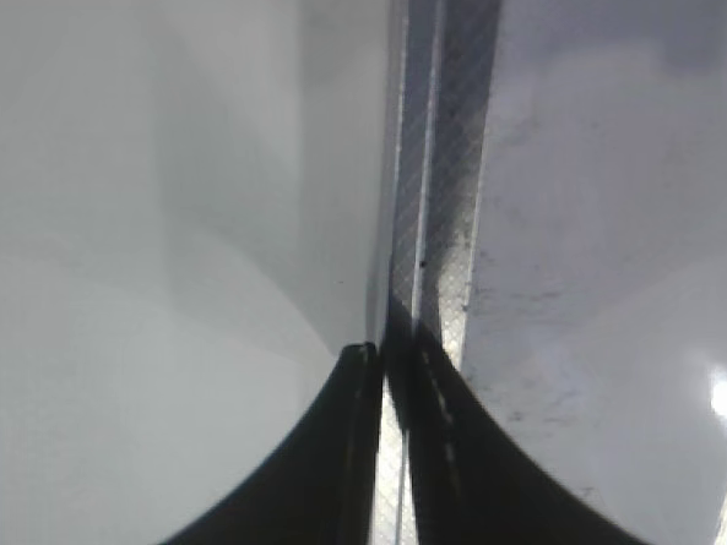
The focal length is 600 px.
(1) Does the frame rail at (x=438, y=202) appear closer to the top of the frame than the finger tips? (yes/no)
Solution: yes
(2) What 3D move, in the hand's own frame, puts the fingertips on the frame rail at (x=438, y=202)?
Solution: right by 0.007 metres, then up by 0.041 metres, then forward by 0.005 metres
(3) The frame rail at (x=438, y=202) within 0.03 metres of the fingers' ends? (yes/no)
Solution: no
